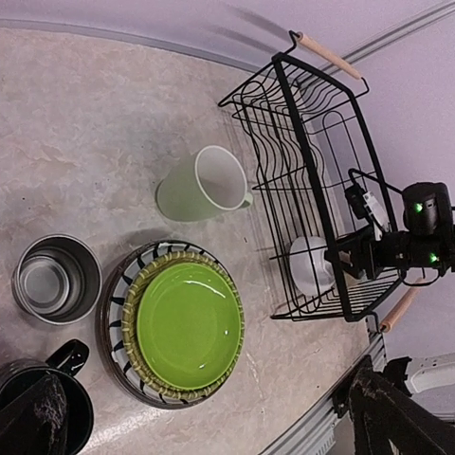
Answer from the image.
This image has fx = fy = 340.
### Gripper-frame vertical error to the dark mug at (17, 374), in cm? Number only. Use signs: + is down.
11.0

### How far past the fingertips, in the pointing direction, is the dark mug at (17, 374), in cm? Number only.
8.3

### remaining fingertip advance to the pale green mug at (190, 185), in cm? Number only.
29.6

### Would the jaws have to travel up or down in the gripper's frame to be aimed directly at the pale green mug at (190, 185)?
down

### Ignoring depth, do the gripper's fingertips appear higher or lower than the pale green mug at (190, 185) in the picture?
Lower.

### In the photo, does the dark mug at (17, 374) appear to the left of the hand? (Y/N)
Y.

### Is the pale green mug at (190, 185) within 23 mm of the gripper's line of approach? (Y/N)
N.

